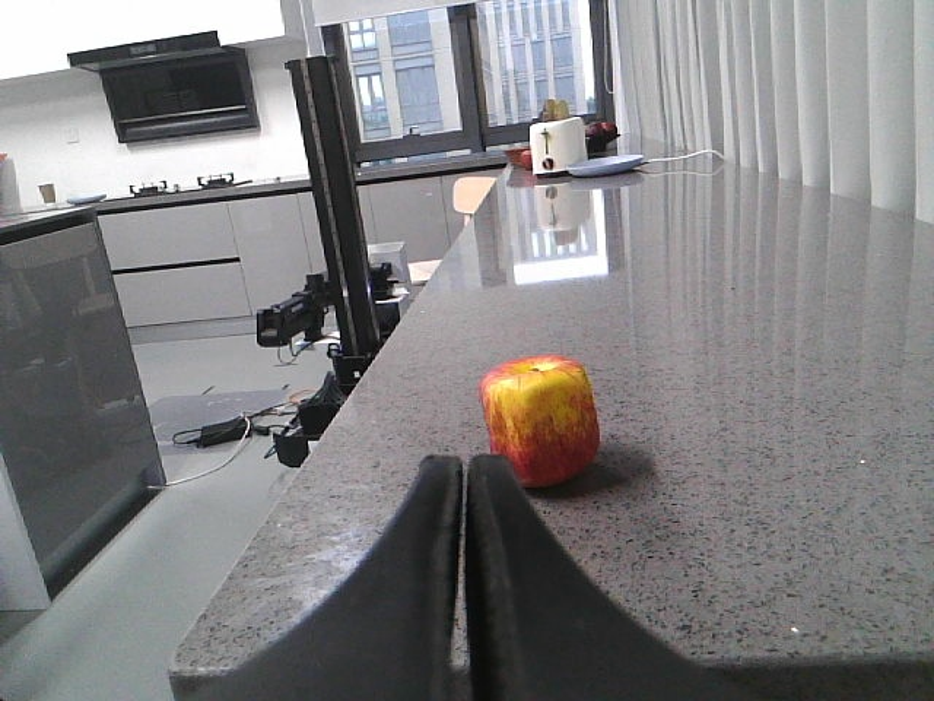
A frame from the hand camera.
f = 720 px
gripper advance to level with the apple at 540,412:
231 mm
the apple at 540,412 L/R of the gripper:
right
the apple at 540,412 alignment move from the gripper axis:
right by 41 mm, down by 105 mm
